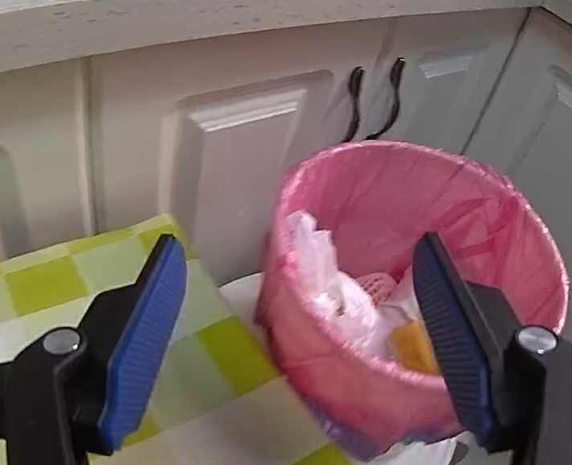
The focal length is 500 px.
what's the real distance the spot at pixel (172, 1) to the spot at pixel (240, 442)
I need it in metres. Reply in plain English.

The estimated distance from the spot at pixel (240, 442) to the spot at pixel (172, 1) is 0.274 m.

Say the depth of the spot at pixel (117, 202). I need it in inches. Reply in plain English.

Measured from the camera, the spot at pixel (117, 202) is 15.9 in away.

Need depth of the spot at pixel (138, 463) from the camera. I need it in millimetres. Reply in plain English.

The spot at pixel (138, 463) appears at a camera distance of 273 mm.

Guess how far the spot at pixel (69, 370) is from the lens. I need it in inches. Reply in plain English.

The z-distance from the camera to the spot at pixel (69, 370) is 3.1 in.

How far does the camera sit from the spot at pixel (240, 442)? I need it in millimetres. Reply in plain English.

Seen from the camera, the spot at pixel (240, 442) lies at a depth of 299 mm.

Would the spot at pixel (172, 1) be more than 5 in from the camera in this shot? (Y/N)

Y

